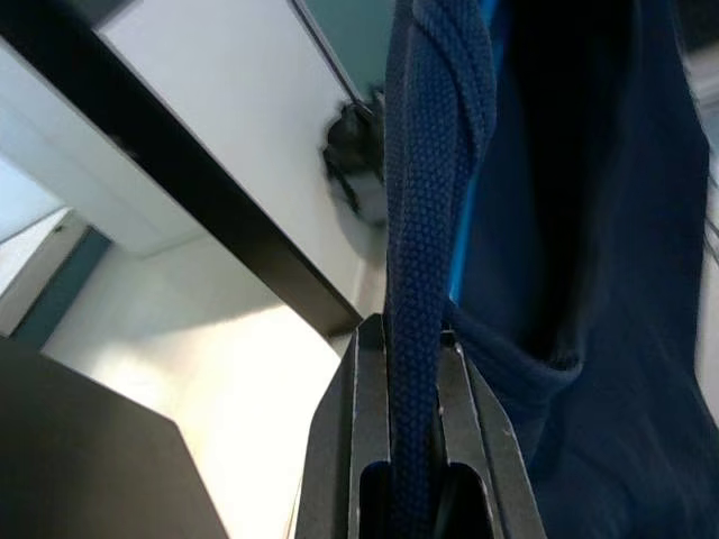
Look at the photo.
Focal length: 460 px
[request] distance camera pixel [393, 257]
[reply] 75 mm
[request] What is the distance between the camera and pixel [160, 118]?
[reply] 917 mm
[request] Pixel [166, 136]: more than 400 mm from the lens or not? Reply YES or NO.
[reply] YES
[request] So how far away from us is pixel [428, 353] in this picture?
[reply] 72 mm
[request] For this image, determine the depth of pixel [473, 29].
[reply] 76 mm
